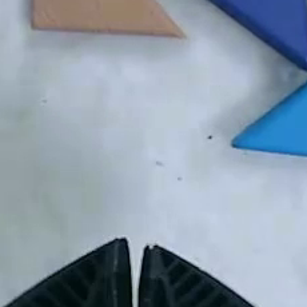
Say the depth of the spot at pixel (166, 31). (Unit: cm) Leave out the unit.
13.3
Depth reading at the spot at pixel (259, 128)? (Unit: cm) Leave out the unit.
13.4
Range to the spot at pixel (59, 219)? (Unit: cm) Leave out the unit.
14.9
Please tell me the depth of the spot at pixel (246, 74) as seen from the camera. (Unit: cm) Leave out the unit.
13.9
